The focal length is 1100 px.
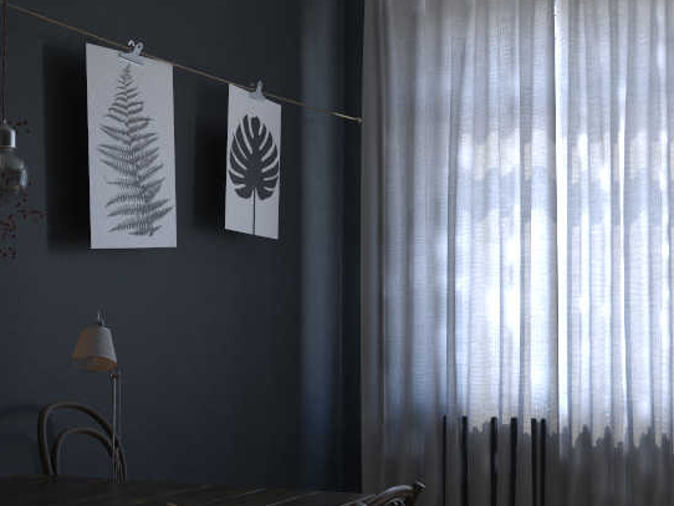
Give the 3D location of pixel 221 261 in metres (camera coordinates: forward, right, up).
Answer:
(4.48, -0.46, -0.04)

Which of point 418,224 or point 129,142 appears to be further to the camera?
point 418,224

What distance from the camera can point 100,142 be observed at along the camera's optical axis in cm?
369

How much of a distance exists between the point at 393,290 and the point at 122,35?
5.92 ft

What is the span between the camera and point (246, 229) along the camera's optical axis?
445cm

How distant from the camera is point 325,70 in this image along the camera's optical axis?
5.33 m

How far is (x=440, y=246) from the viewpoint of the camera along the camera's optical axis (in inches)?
198

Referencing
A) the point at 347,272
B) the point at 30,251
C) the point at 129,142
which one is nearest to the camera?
the point at 30,251

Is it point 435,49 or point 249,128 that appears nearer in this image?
point 249,128

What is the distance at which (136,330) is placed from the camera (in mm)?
3980

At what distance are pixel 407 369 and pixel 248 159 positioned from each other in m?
1.26

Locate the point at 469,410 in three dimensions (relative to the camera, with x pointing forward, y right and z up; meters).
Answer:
(4.89, 0.59, -0.71)

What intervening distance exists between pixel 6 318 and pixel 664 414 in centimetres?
262

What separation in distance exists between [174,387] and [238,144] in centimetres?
98

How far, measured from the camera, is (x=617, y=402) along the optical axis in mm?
4545

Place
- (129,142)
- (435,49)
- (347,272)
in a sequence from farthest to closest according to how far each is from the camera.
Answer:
(347,272) → (435,49) → (129,142)

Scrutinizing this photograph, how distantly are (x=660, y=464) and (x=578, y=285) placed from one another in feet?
2.72

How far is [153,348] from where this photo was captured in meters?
4.07

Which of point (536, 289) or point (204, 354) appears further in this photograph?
point (536, 289)

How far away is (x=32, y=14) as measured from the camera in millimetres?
3417

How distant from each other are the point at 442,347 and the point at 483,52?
134 cm

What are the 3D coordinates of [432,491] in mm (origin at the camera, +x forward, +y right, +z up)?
(4939, 429, -1080)

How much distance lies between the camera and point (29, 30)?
3558 mm
